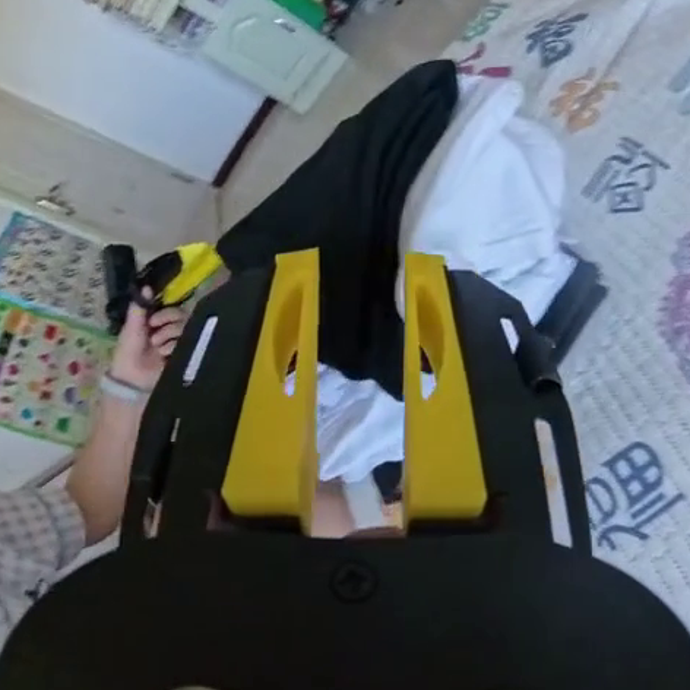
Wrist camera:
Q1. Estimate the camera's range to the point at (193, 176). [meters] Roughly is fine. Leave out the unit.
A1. 2.67

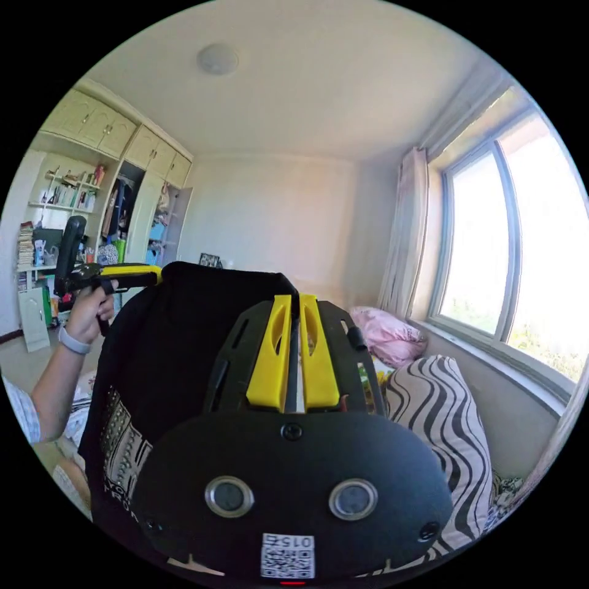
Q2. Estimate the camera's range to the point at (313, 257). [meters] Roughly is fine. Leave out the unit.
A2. 2.32

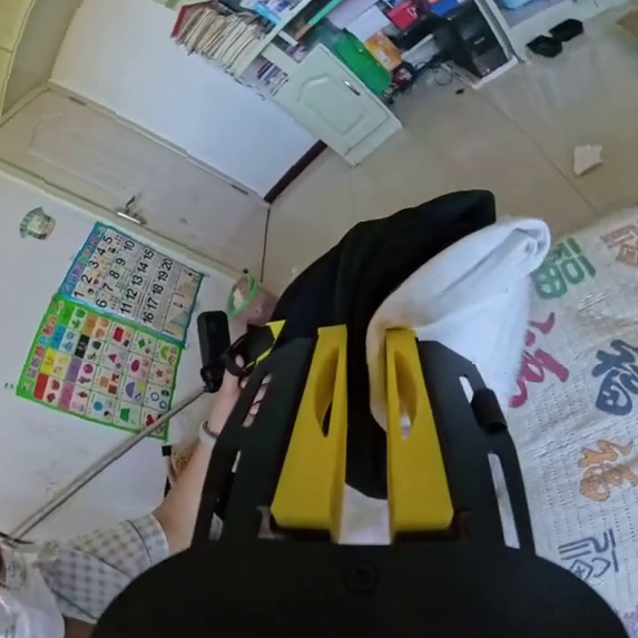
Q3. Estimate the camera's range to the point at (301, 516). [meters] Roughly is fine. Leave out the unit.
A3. 0.06

